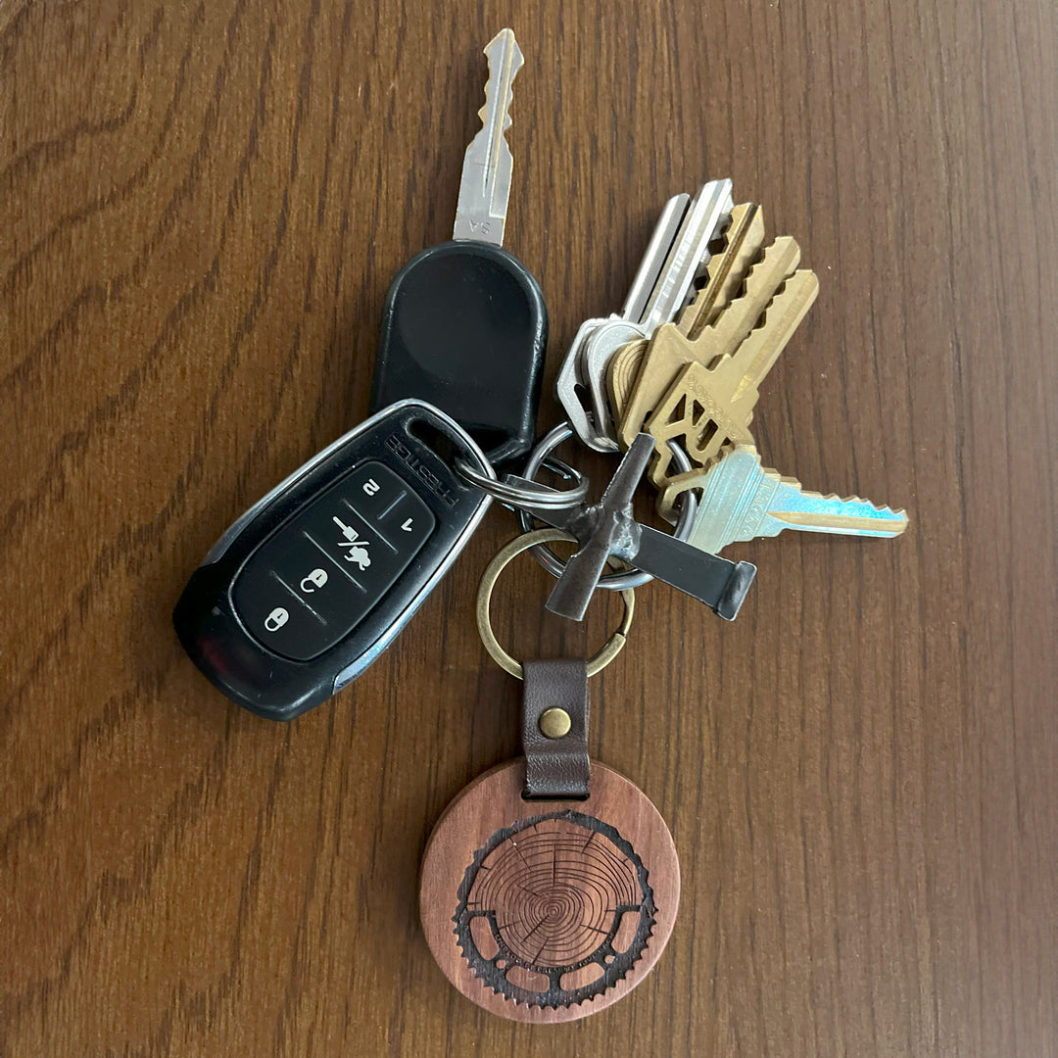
**Question:** How far is the gold-colored key at [726, 387] from me, looking through this camera?
(A) 42 centimeters (B) 28 centimeters
**Answer:** B

**Question:** How far apart, point to point, are the silver key at [643, 307] and the wooden keychain fob at [551, 855]?
(A) 5 centimeters (B) 11 centimeters (C) 7 centimeters (D) 3 centimeters
**Answer:** B

**Question:** Looking at this photo, what's the depth of the silver key at [643, 307]?
(A) 49 centimeters (B) 16 centimeters (C) 28 centimeters
**Answer:** C

**Question:** How far apart, point to point, are the black car key fob at [331, 562] and the set of keys at [425, 497]?
(A) 2 centimeters (B) 1 centimeter
**Answer:** A

**Question:** Depth to the set of keys at [425, 497], please.
(A) 56 centimeters (B) 26 centimeters
**Answer:** B

**Question:** Report the depth value at the black car key fob at [331, 562].
(A) 105 centimeters (B) 52 centimeters (C) 26 centimeters
**Answer:** C

**Question:** Along the viewing direction, how far away is the black plastic key cover?
(A) 13 centimeters (B) 116 centimeters (C) 27 centimeters (D) 56 centimeters
**Answer:** C

